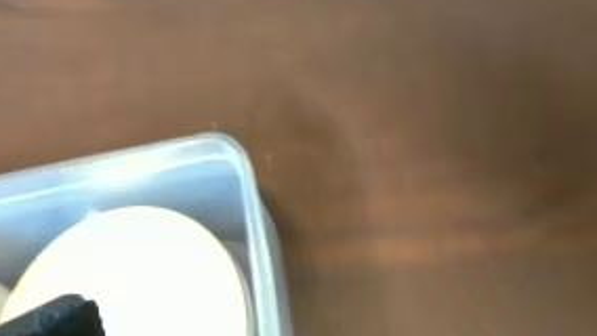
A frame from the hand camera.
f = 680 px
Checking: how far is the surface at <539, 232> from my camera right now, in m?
About 0.381 meters from the camera.
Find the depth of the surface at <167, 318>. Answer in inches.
Close to 14.3 inches.
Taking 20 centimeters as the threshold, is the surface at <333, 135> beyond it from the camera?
Yes
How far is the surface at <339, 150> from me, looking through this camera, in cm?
Its depth is about 43.2 centimeters.
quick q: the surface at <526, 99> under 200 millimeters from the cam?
No
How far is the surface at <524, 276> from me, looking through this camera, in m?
0.373 meters or so.
